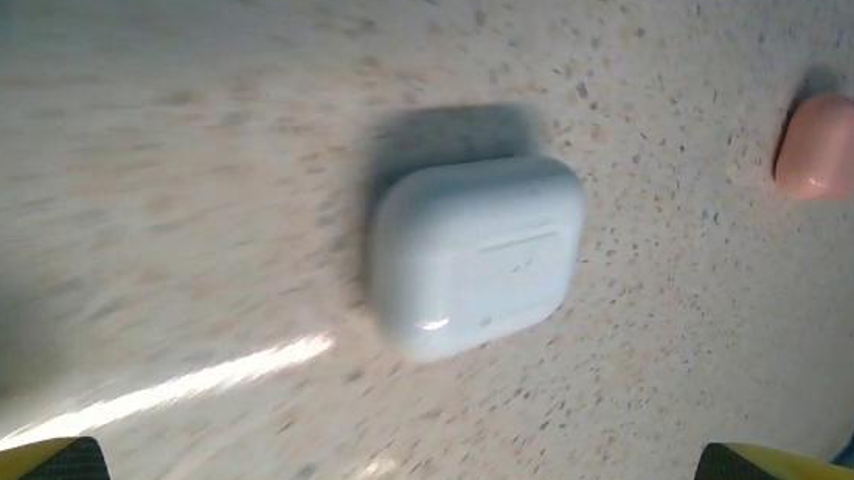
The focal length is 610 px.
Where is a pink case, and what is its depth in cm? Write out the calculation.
Pixel: (826, 145)
Opposite edges: (807, 198), (843, 95)
Span in the image = √((843 − 807)² + (198 − 95)²) = 109 px
Actual span ≈ 4.3 cm
Distance from the camera = focal length × actual span ÷ span in the image = 610 × 4.3 ÷ 109 = 24.1 cm
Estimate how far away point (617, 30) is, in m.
0.167
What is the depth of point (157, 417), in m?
0.118
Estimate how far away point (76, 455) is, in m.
0.087
